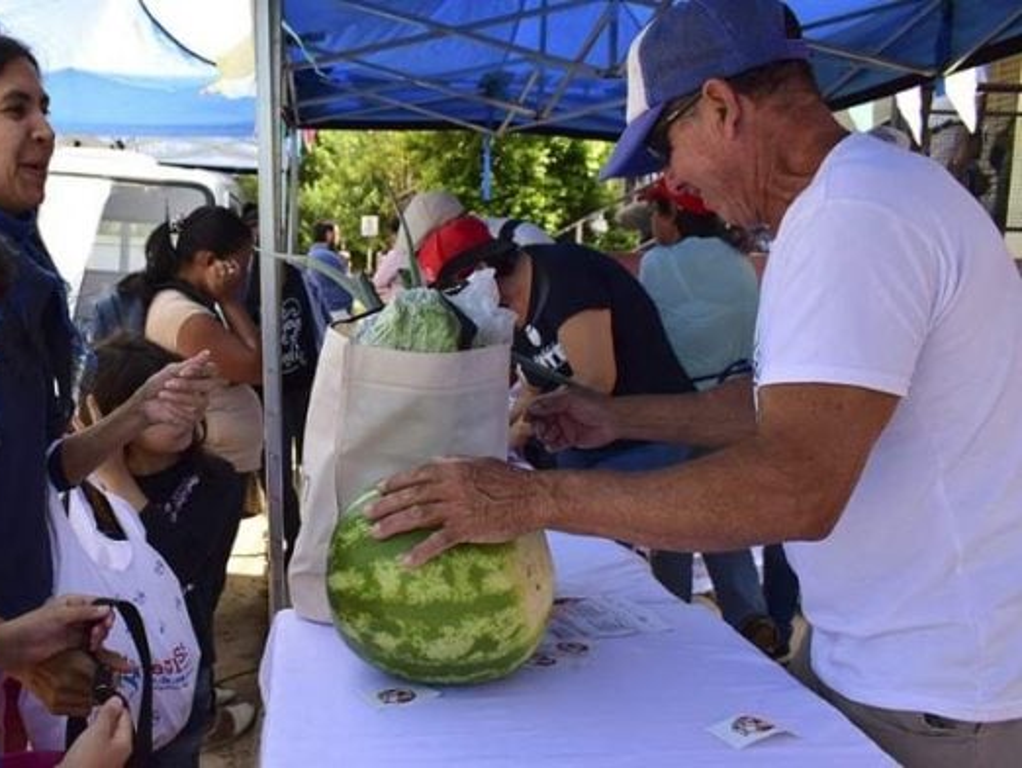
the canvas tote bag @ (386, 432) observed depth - 1.65 metres
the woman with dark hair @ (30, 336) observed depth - 2.00 metres
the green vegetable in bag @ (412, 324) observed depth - 1.63 metres
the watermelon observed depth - 1.54 metres
